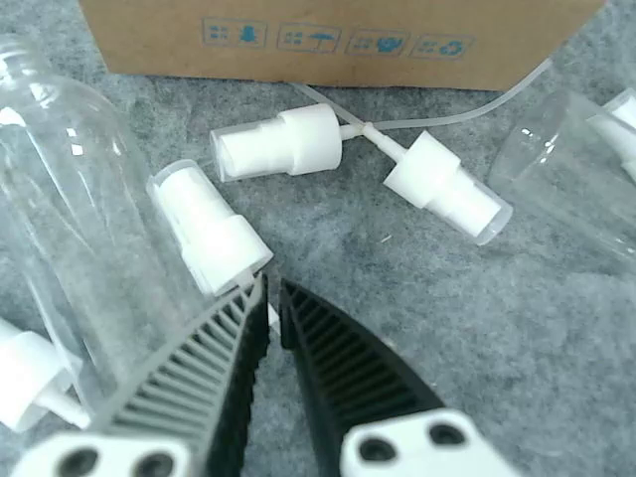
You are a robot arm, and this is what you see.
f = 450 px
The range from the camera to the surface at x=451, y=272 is 151 millimeters.
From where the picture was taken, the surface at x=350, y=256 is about 148 millimeters away.
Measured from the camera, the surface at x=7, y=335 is 132 millimeters away.
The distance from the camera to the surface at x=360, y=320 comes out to 146 millimeters.
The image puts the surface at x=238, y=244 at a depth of 143 millimeters.
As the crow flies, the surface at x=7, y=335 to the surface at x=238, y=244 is 72 millimeters.
